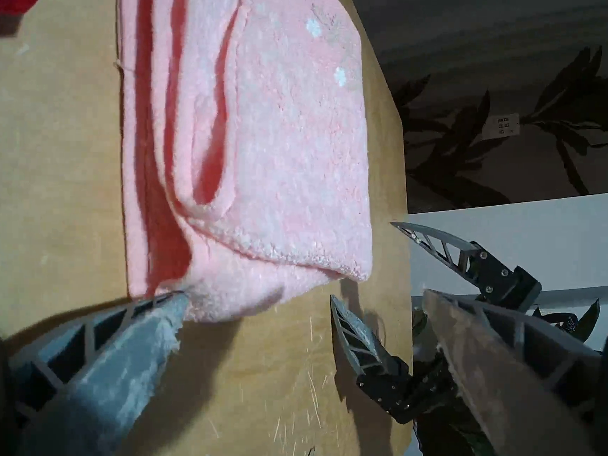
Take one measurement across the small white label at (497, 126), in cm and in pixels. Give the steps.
True size ~ 12.4 cm
Edge pixels: (482, 128), (519, 124)
Size in pixels = sqrt((519 - 482)**2 + (128 - 124)**2) = 37 px
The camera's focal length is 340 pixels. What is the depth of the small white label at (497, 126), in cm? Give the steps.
Depth = focal length * true size / size in pixels = 340 * 12.4 / 37 = 113.9 cm
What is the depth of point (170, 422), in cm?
11.8
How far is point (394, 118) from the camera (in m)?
0.642
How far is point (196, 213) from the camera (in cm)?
11.6
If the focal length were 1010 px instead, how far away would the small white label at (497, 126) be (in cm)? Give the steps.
Depth = focal length * true size / size in pixels = 1010 * 12.4 / 37 = 338.5 cm
